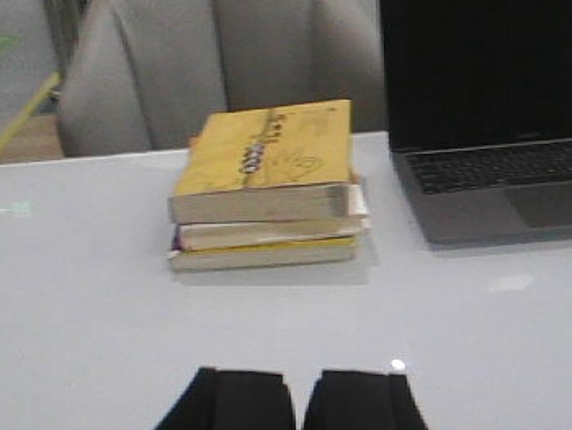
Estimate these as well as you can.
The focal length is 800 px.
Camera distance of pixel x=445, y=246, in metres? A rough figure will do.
around 0.67 metres
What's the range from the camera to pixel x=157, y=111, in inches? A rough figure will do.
around 46 inches
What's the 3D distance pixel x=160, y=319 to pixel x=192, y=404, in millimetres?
around 503 millimetres
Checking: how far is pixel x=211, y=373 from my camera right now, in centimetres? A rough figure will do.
around 11 centimetres
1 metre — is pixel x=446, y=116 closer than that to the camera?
yes
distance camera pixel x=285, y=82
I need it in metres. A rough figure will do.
around 1.19 metres
